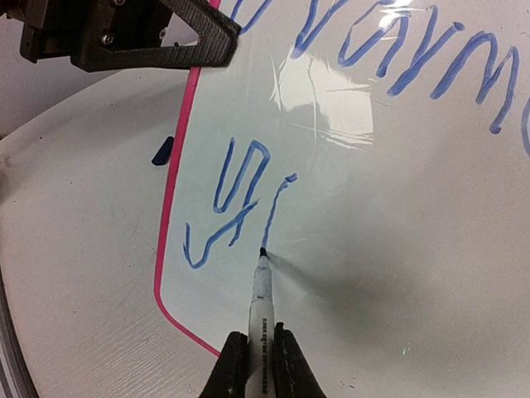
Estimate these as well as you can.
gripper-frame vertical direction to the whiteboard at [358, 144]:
up
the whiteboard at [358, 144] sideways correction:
0.04 m to the right
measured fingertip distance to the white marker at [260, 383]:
0.02 m
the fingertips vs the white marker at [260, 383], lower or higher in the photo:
higher
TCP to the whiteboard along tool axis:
0.04 m
